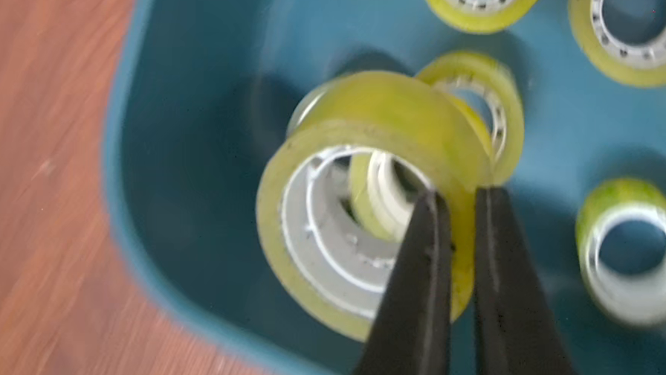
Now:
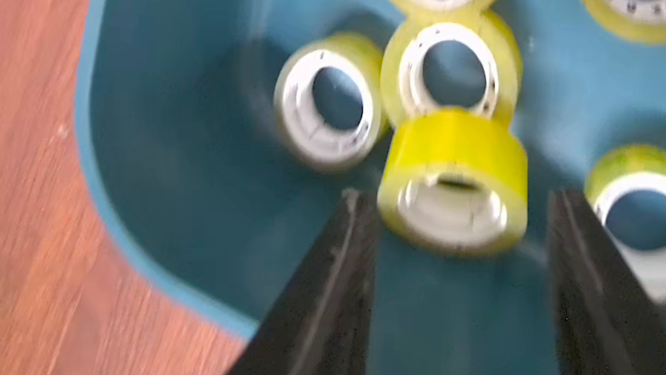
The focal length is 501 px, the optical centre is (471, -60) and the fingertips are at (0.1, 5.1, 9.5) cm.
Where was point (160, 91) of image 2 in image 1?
[179, 123]
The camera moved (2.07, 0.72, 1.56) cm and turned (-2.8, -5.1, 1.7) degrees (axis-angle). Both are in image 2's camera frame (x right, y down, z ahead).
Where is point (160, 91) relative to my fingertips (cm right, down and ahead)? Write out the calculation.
Same point in image 1: (179, 123)
Lens distortion: small
Without the rotation = (179, 123) rotated by (2.8, 5.1, -1.7) degrees = (245, 96)
Parallax in x = 245 - 160 = 85 px
Pixels from centre = 245 - 471 = -226 px
Depth = (focal length * move right - pixels from centre * move ahead) / parallax = (501 * 2.07 - (-226) * 1.56) / 85 = (1037.07 - (-352.56)) / 85 = 1389.63 / 85 = 16.3 cm
Right of the camera ≈ -10.1 cm
Down from the camera ≈ 4.6 cm
From the fingertips = (right, down, depth) - fingertips = (-10.1, 4.6, 16.3) - (0.1, 5.1, 9.5) = (-10.2, -0.5, 6.8) cm
Would the fingertips close on that exact spot? no
